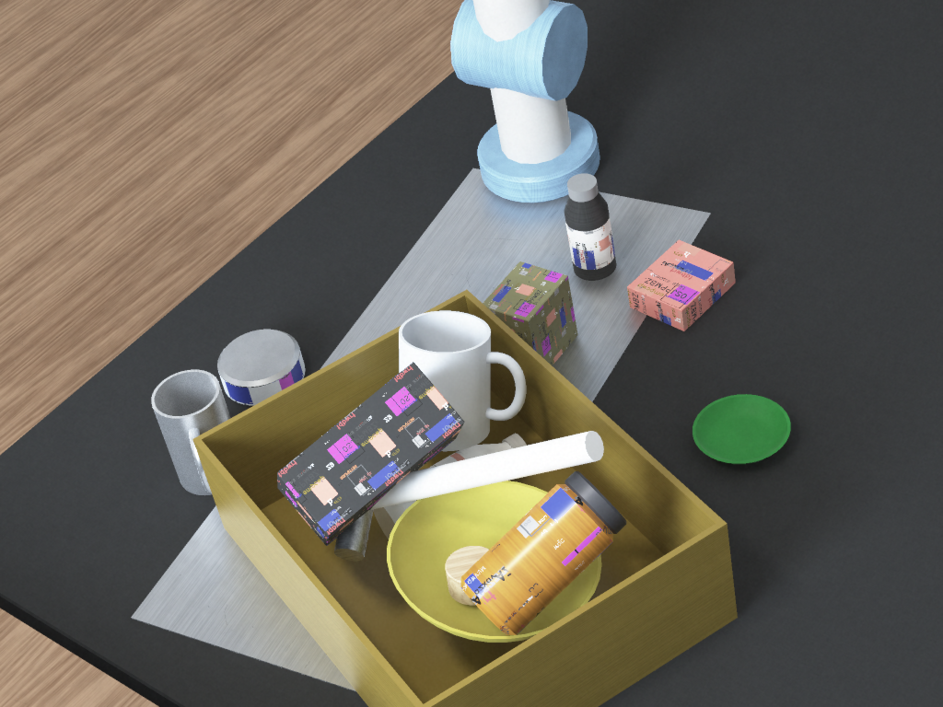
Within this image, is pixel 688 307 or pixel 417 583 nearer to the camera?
pixel 417 583

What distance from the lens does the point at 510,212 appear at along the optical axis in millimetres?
2211

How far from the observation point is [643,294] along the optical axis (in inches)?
80.07

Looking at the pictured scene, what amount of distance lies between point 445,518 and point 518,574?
162 millimetres

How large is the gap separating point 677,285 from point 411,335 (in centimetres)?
30.6

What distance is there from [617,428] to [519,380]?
0.120 meters

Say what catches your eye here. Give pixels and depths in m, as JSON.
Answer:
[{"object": "box", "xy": [536, 308], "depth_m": 1.963}]

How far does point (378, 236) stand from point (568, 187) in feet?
0.880

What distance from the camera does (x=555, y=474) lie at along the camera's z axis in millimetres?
1904

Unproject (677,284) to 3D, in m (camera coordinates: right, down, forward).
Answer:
(0.206, -0.069, 2.034)

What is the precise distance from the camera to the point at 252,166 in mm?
3772

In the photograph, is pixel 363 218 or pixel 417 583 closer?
pixel 417 583

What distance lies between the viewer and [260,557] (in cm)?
184.0

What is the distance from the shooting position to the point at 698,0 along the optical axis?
245.8 centimetres

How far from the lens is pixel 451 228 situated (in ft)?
7.238

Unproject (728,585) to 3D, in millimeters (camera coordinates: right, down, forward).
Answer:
(217, 195, 1715)

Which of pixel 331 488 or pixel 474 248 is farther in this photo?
pixel 474 248

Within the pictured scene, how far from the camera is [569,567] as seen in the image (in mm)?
1636
